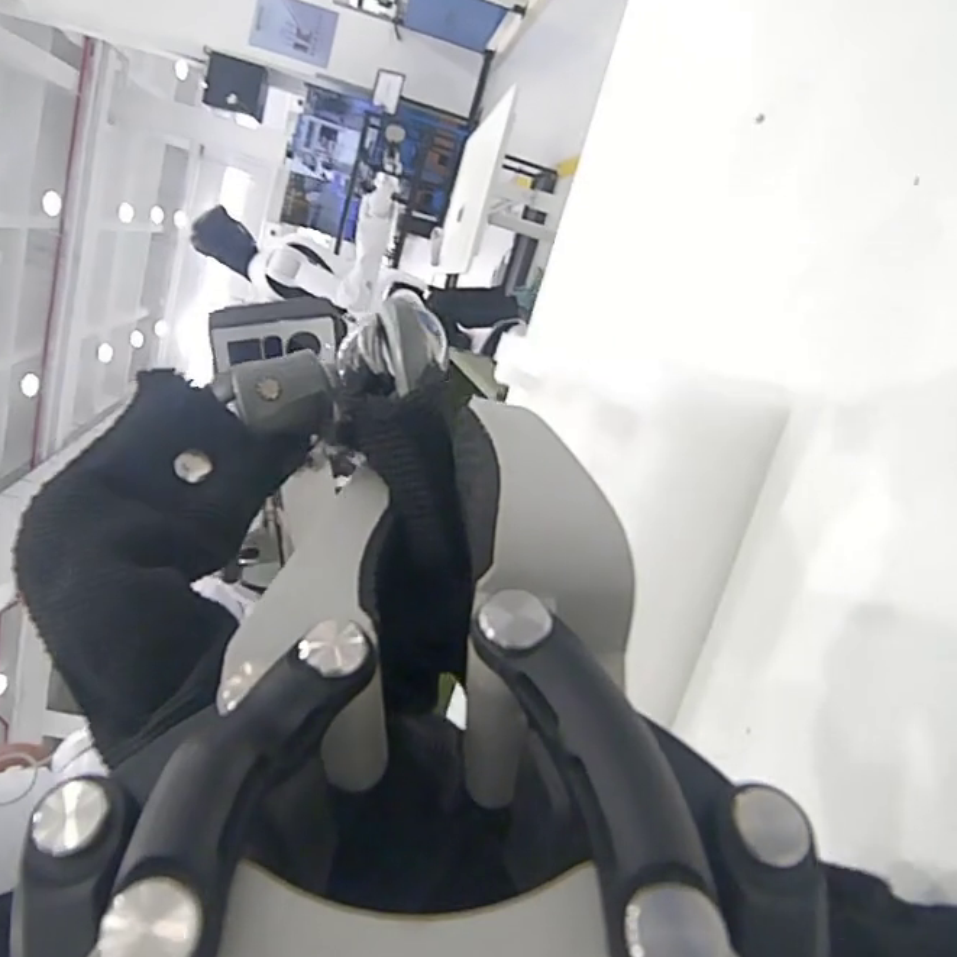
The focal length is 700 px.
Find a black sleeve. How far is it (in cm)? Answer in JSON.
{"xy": [115, 543], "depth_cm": 10.8}
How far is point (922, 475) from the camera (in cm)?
18.8
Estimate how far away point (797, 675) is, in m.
0.218
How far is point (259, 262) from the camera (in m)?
2.325
